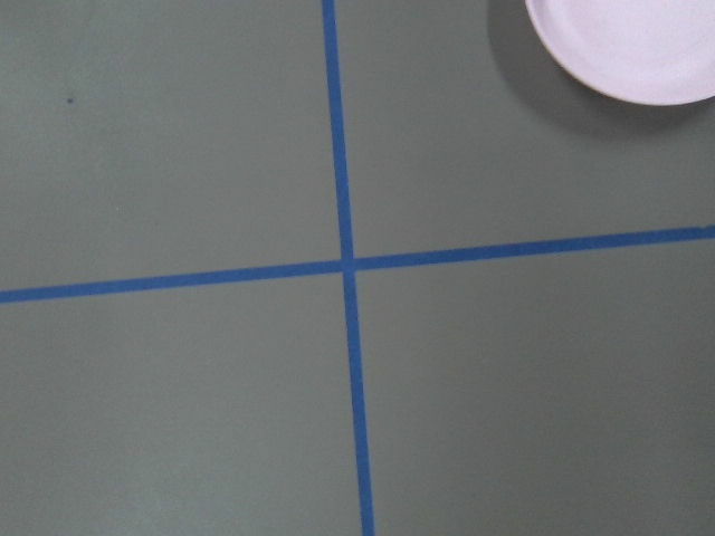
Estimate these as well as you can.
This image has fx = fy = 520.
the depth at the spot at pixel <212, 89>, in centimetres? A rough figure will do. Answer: 42cm
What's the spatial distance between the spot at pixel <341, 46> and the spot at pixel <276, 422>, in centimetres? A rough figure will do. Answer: 31cm
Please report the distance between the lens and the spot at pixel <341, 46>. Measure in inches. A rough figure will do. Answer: 16in
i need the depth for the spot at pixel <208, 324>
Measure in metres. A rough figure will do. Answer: 0.42m
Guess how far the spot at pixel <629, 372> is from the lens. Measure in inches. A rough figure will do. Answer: 16in
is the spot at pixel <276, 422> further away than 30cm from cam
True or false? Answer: True
